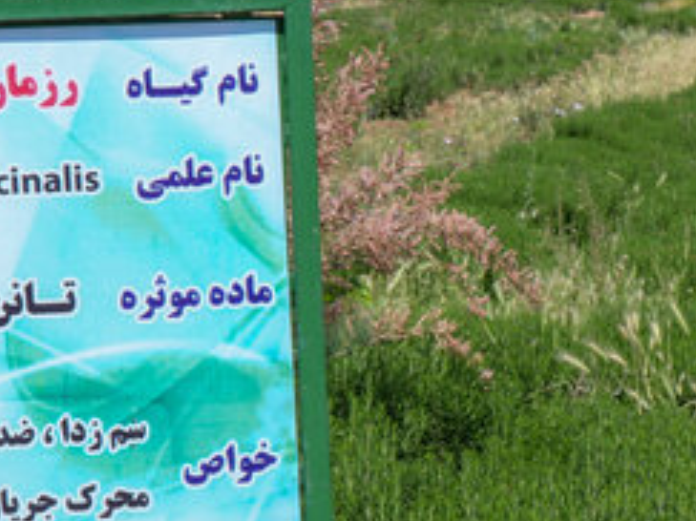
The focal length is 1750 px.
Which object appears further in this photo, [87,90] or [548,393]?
[548,393]

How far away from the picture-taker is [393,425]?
16.8ft

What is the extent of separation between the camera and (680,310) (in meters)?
6.36

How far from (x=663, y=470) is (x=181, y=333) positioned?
2214 millimetres

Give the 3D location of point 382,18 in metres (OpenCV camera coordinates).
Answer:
(0.46, -3.16, 23.09)

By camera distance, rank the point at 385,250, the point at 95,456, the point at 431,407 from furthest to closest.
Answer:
the point at 431,407, the point at 385,250, the point at 95,456

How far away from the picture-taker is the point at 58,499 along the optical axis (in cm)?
262

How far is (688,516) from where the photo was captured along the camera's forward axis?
4.12 metres

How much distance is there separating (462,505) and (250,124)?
1.97 m

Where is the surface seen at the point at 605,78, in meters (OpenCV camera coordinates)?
(2.25, -1.59, 15.24)

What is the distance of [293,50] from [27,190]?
1.47ft

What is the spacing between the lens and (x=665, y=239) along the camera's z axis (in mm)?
8191

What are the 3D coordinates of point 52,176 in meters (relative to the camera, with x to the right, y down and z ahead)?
(-0.44, -0.12, 2.65)

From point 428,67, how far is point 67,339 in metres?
13.7

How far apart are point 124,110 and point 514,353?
11.0 ft

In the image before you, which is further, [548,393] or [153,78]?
[548,393]

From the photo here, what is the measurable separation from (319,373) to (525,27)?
1960 cm

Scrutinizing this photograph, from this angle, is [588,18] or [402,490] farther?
[588,18]

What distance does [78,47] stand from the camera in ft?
8.70

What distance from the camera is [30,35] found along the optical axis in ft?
8.68

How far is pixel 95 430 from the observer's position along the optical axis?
103 inches

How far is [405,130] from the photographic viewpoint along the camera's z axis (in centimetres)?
1413

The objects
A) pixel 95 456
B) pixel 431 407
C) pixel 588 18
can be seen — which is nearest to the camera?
pixel 95 456
